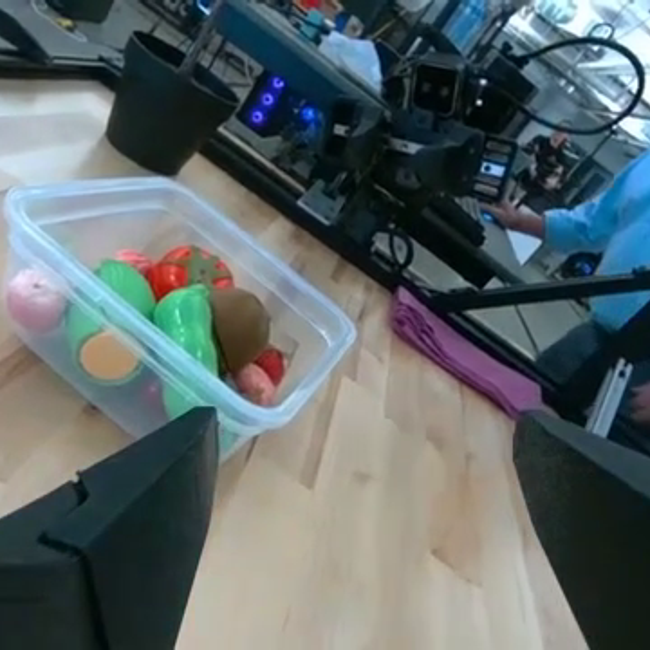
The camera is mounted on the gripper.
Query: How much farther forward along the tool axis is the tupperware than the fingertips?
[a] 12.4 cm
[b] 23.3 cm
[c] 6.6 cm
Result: [b]
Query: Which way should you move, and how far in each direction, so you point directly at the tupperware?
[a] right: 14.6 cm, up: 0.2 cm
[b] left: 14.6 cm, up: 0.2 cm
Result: [b]
